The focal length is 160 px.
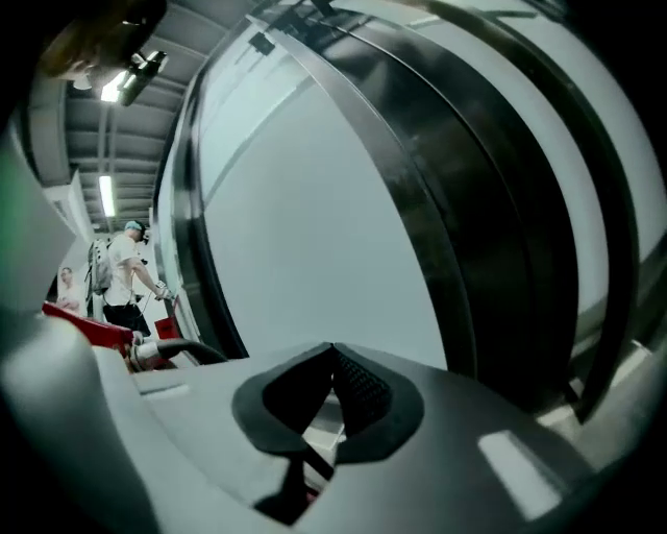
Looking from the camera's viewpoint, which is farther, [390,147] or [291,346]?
[291,346]

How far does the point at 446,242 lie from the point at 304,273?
9.17 inches

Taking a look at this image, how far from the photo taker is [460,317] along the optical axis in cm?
10.3

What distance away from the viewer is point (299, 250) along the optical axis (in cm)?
28.6

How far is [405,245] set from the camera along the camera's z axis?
19.8 centimetres

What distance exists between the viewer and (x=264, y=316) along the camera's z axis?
37.1 cm

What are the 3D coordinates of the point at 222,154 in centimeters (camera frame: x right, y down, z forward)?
(-38.6, -37.9, 40.4)

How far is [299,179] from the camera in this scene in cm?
26.8

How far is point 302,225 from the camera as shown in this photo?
27.6cm

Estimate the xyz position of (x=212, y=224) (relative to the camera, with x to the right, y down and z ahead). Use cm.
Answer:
(-43.2, -14.4, 46.1)

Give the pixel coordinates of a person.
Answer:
(125, 270)

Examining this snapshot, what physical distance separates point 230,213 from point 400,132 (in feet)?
1.473

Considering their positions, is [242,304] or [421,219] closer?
[421,219]

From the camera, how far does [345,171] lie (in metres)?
0.225

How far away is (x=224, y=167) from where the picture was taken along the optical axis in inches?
15.68

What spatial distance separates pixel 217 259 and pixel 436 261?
1.953 ft

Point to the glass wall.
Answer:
[303,208]

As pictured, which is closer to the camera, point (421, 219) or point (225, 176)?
point (421, 219)

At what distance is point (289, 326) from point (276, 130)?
1.475 feet
